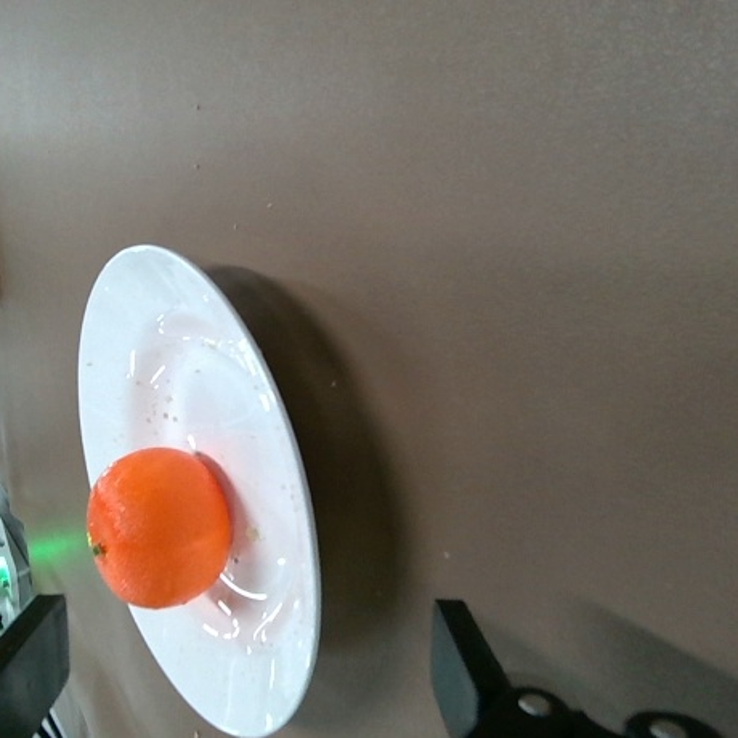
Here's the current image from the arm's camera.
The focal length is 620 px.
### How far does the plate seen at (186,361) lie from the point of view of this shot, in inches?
~12 inches

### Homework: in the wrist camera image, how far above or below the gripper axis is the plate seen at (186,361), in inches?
2 inches up

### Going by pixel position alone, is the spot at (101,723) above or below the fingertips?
below

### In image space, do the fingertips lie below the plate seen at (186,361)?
yes

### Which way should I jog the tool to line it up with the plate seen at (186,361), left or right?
left

